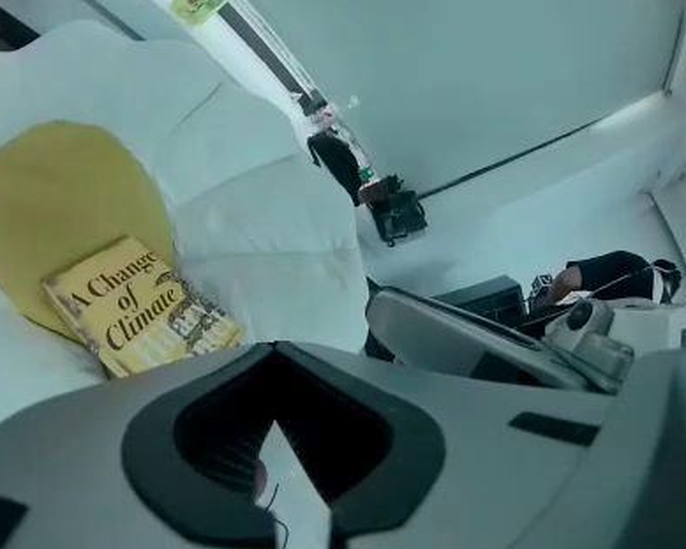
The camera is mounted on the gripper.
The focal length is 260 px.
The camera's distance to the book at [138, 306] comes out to 11.1 in.
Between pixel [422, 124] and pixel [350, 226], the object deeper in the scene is pixel [422, 124].
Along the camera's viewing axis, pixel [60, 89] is 8.0 in out.
